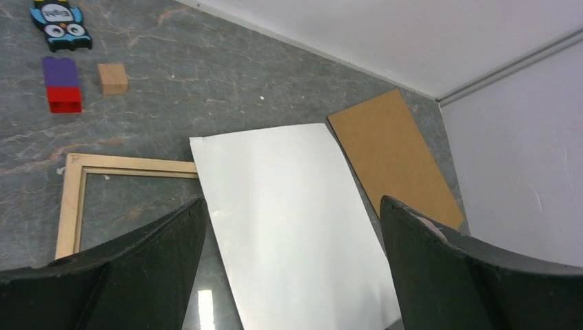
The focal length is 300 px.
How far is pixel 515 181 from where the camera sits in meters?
0.77

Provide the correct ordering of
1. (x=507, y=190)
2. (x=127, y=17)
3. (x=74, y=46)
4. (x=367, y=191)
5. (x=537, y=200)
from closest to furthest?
(x=74, y=46), (x=127, y=17), (x=367, y=191), (x=537, y=200), (x=507, y=190)

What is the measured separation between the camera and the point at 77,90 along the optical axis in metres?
0.36

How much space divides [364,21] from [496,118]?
50.0 centimetres

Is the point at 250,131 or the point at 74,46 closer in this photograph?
the point at 74,46

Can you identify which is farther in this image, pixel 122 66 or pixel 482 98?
pixel 482 98

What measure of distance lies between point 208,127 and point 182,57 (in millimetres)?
126

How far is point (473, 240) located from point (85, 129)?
442 mm

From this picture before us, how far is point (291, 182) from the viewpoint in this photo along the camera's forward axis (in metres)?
0.53

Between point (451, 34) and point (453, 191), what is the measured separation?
0.41 meters

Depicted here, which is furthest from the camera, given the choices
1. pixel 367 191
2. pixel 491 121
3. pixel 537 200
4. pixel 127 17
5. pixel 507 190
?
pixel 491 121

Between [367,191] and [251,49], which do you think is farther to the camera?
[367,191]

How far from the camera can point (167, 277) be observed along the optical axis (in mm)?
102

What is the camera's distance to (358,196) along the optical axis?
612mm

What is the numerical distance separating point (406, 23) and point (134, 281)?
720mm

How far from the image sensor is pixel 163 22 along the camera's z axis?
49.0 cm

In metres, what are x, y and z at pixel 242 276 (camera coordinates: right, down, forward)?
(-0.072, 0.164, 0.438)

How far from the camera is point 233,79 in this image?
1.747ft

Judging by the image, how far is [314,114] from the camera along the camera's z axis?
0.62 meters

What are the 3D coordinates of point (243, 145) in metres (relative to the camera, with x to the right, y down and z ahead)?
(-0.079, -0.032, 0.498)

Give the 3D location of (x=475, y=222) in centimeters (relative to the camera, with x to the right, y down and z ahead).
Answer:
(52.7, 16.4, 83.6)

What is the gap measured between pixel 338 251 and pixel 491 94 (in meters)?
0.68

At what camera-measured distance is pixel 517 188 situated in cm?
76.5
